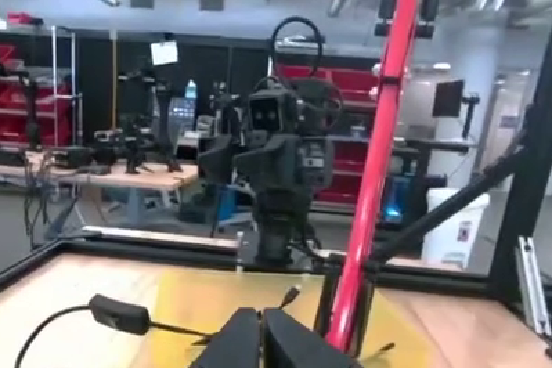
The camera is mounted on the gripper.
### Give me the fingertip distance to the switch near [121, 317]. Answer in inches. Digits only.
12.0

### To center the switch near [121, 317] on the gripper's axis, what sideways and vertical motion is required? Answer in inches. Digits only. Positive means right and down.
[-3.9, 5.2]

